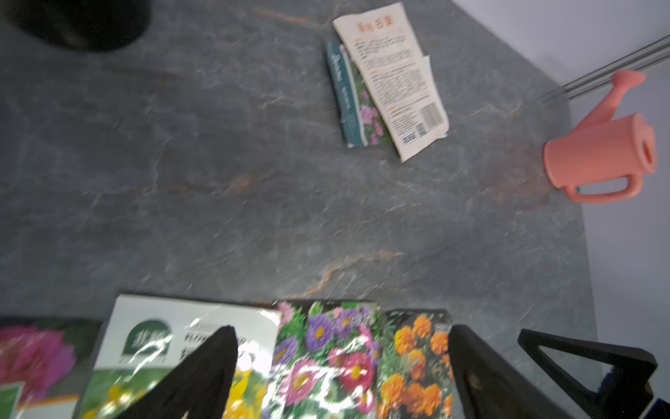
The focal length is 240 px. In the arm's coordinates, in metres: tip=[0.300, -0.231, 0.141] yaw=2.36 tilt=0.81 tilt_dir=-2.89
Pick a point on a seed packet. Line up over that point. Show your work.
Seed packet: at (326, 350)
Going straight down, the gripper lands at: (269, 295)
Error right in the image ≈ 0.055 m
Error up in the image ≈ -0.050 m
Image right, in the arm's axes = (cos(yaw), sin(yaw)) = (cos(2.36), sin(2.36)) = (-0.710, 0.704)
Image up, in the arm's axes = (-sin(yaw), cos(yaw)) = (-0.704, -0.710)
Move = error right · image right + error up · image up = 0.055 · (-0.710, 0.704) + (-0.050) · (-0.704, -0.710) = (-0.004, 0.074) m
Target = tip + move = (0.300, -0.231) + (-0.004, 0.074) = (0.296, -0.157) m
Distance to move = √((-0.004)² + 0.074²) = 0.074 m
Lined up to begin with (within 0.02 m)? 0.074 ≥ 0.02, so no
